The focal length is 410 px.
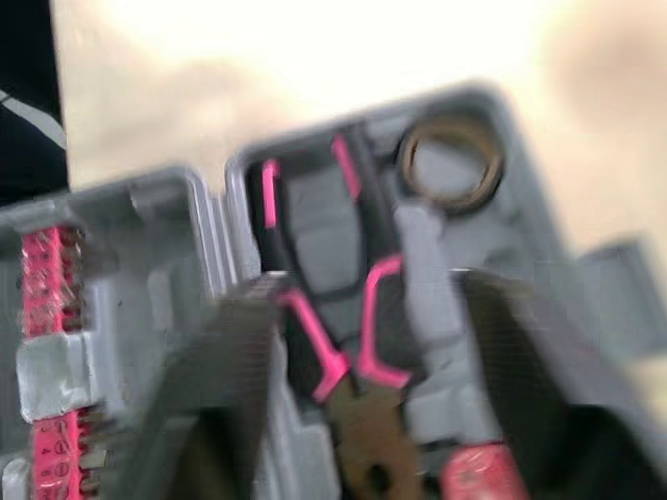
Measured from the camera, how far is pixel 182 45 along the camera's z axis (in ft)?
0.684

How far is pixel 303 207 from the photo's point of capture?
176 mm

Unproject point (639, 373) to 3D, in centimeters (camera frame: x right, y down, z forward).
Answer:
(11.1, 4.5, 14.6)

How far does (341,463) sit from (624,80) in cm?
19.7

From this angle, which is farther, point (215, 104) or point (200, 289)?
point (215, 104)

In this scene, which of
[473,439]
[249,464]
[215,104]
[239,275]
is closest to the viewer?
[249,464]

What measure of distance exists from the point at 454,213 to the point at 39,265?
0.176 m

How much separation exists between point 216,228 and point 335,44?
0.355 ft

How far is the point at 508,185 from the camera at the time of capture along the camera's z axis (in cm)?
16.2

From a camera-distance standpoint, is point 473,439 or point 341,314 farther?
point 341,314

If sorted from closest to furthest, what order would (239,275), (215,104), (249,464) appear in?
(249,464)
(239,275)
(215,104)

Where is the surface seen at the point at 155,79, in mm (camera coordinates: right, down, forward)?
(-91, -87, 206)

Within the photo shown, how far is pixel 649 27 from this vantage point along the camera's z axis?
18.1cm

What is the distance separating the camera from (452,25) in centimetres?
19.2

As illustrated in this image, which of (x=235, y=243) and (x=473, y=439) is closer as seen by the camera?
(x=473, y=439)

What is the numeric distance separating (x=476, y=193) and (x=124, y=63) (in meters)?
0.189

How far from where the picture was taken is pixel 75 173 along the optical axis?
0.653 ft

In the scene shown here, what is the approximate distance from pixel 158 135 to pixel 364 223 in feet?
0.372

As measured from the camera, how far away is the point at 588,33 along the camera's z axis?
0.183 m

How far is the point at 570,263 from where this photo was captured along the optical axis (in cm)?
14.4

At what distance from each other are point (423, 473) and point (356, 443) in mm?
26

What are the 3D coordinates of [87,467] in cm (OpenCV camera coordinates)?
(-9.5, 8.4, 15.6)

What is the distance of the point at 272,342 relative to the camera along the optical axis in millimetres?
86
